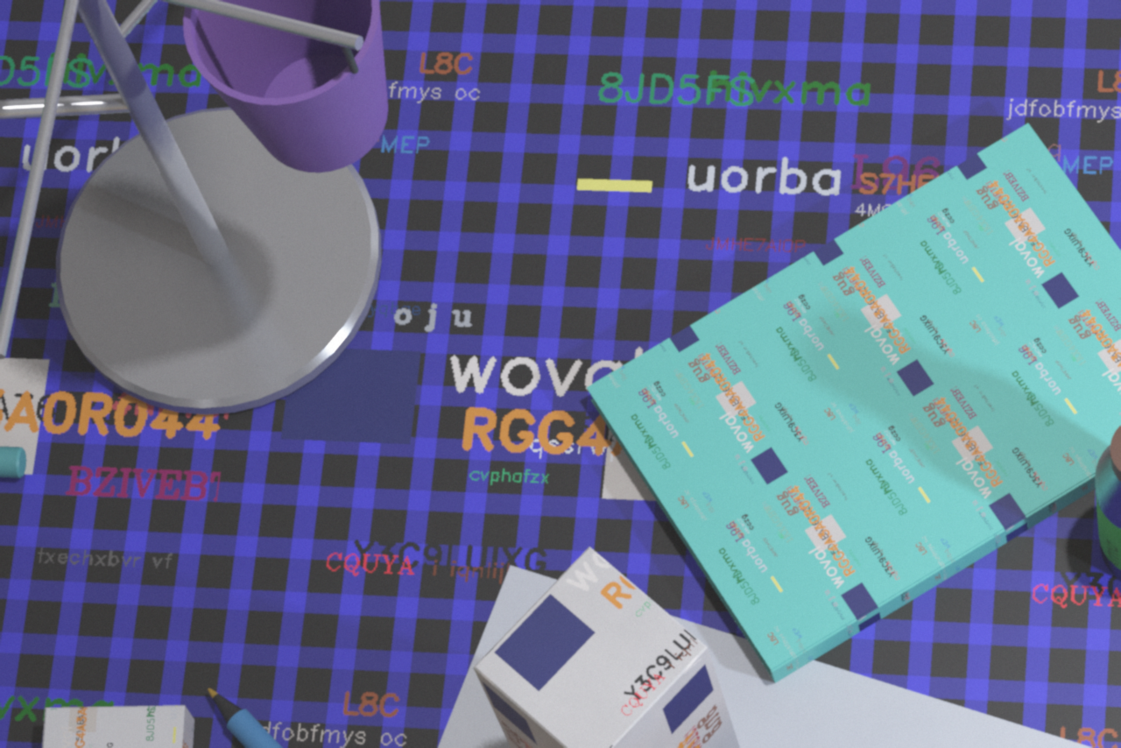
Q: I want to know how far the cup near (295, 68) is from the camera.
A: About 195 cm
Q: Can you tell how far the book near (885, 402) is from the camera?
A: About 208 cm
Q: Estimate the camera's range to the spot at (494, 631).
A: About 208 cm
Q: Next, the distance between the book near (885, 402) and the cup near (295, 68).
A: About 32 cm
